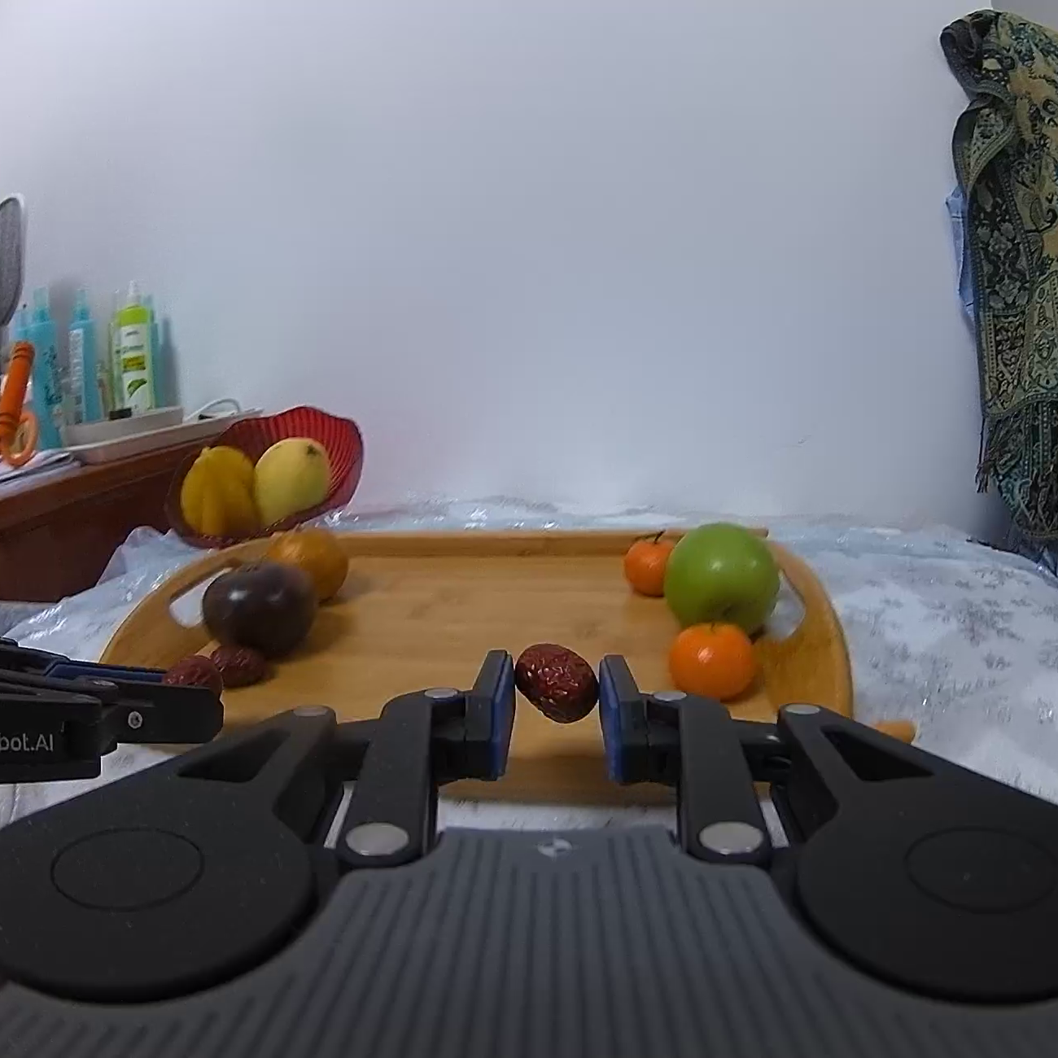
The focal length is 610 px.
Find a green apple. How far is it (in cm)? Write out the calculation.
Pixel: (719, 574)
Endpoints: (666, 570), (780, 584)
Span in the image = √((780 − 666)² + (584 − 570)²) = 115 px
Physical span ≈ 5.5 cm
Depth = focal length × physical span / span in the image = 610 × 5.5 / 115 = 29.2 cm
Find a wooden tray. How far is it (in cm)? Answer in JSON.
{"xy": [417, 615], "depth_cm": 34.0}
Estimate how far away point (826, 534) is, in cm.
49.5
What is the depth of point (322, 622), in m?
0.330
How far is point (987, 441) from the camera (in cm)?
52.9
